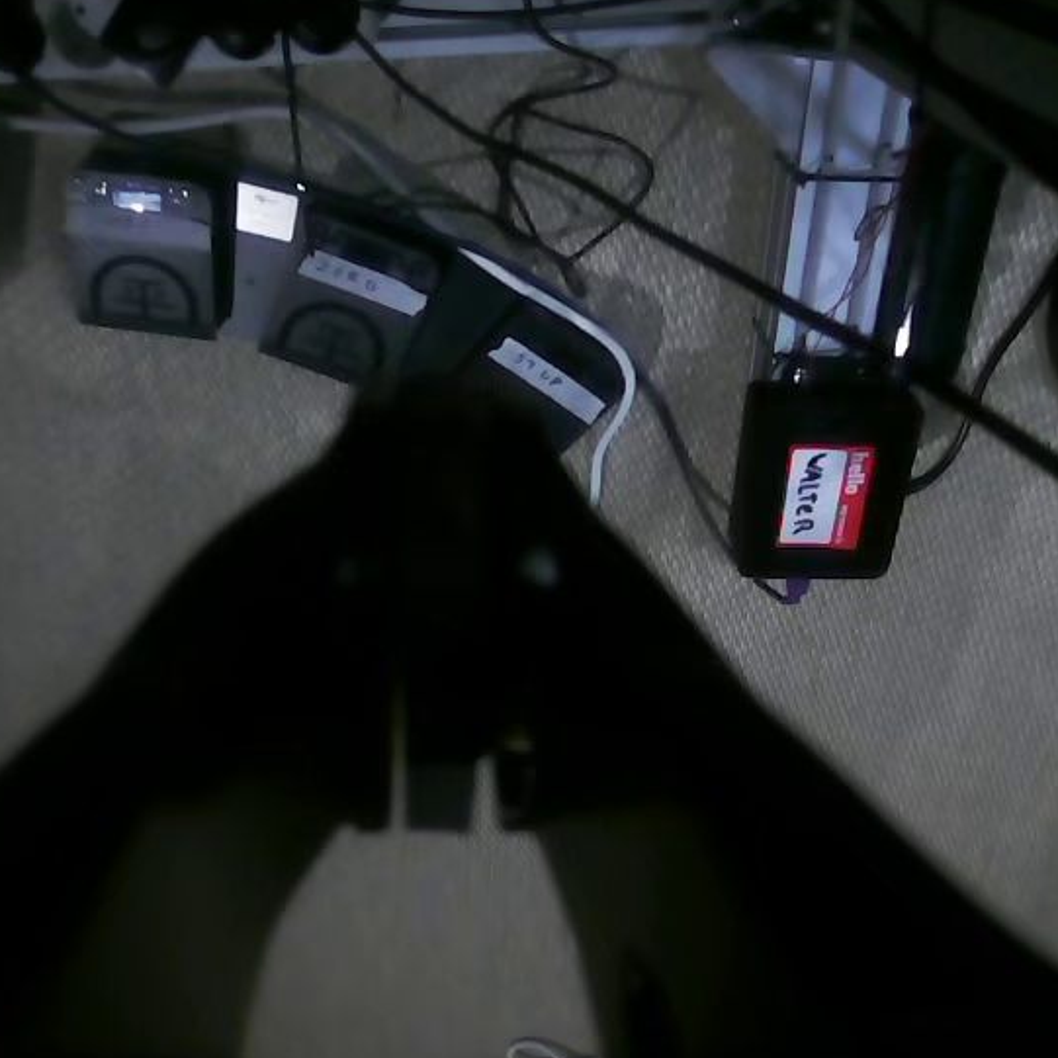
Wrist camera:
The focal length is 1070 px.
Seen from the camera, the power strip near (79, 24) lies at a depth of 53 cm.
Seen from the camera, the labelled black box near (826, 480) lies at a depth of 67 cm.
A gripper closing on the labelled black box near (826, 480) needs an opening of about 10 cm.
The 3D distance between the power strip near (79, 24) and the labelled black box near (826, 480) comes to 50 cm.
